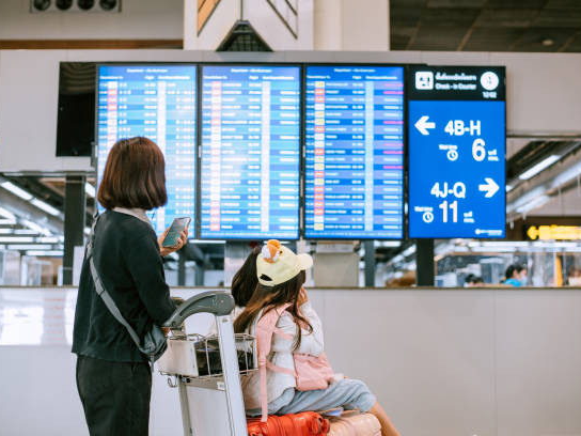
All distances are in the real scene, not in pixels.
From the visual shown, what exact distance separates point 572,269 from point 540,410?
3.86 meters

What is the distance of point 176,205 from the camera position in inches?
198

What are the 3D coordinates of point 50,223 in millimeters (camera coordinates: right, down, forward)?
(-2305, 56, 6540)

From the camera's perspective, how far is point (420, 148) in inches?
200

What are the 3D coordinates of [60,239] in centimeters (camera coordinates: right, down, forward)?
(-220, 21, 649)

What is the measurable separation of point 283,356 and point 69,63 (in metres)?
3.54

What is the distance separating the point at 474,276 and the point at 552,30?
13.5 feet

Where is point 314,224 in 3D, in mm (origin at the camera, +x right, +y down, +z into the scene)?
(176, 51, 4989)

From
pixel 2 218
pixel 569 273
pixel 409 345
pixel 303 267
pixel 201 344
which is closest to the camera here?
pixel 201 344

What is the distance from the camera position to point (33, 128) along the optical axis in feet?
17.5

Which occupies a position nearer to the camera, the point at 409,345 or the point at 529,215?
the point at 409,345

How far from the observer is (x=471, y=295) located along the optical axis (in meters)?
4.88

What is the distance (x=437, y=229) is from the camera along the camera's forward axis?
501 centimetres

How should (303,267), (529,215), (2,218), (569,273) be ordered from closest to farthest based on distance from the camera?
(303,267), (2,218), (569,273), (529,215)

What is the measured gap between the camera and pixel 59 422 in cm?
469

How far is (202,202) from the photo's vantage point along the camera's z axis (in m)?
5.01

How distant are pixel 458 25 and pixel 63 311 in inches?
294

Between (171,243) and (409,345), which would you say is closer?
(171,243)

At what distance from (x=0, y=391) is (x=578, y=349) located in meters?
4.06

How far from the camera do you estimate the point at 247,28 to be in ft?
16.2

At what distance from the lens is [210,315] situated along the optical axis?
4.76m

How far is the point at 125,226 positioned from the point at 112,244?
72 millimetres

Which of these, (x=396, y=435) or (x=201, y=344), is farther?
(x=396, y=435)
